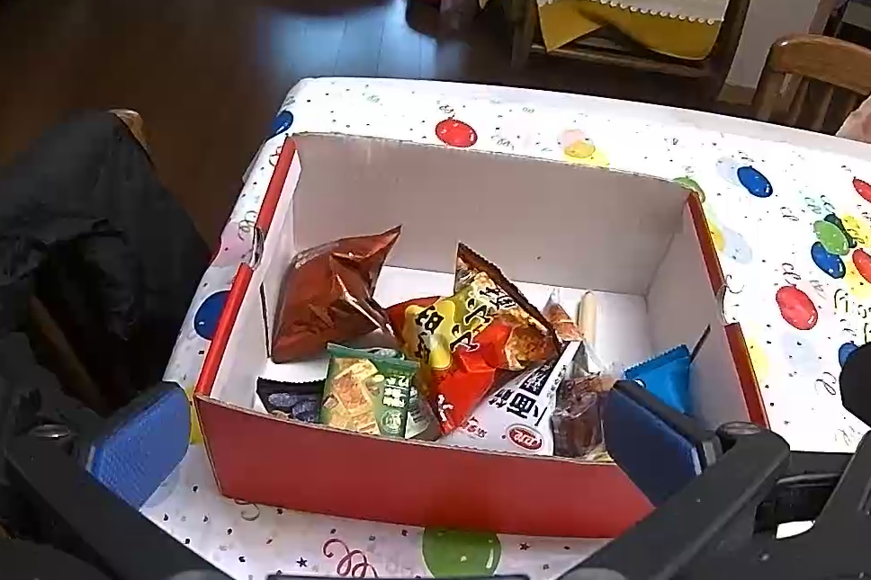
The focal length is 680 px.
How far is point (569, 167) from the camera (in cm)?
43.3
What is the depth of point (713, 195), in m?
0.607
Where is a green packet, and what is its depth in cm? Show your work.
Pixel: (372, 397)
Edge pixels: (324, 385), (419, 399)
Span in pixels = sqrt((419 - 324)^2 + (399 - 385)^2) = 96 px
Actual span: about 5.4 cm
Distance from the camera = focal length * actual span / span in pixels = 680 * 5.4 / 96 = 38.3 cm
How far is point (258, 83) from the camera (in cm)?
209.0
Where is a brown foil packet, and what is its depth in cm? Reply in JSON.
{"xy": [327, 304], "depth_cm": 40.5}
